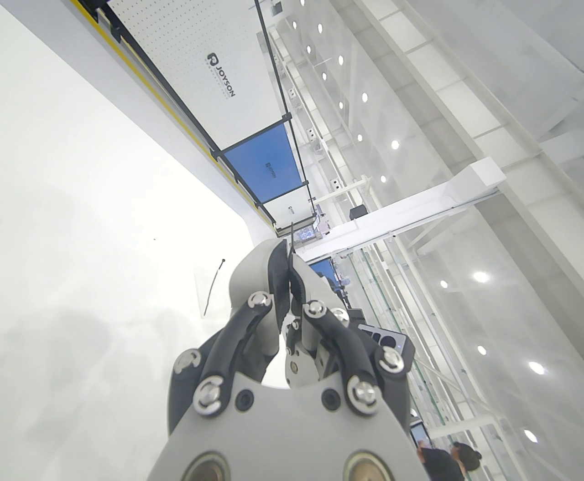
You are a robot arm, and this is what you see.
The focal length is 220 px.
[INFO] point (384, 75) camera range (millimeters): 3193
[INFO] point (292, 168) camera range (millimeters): 2305
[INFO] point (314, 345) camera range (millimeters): 92
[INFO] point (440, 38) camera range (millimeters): 2348
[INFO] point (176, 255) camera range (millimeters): 320
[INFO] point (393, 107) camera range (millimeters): 3216
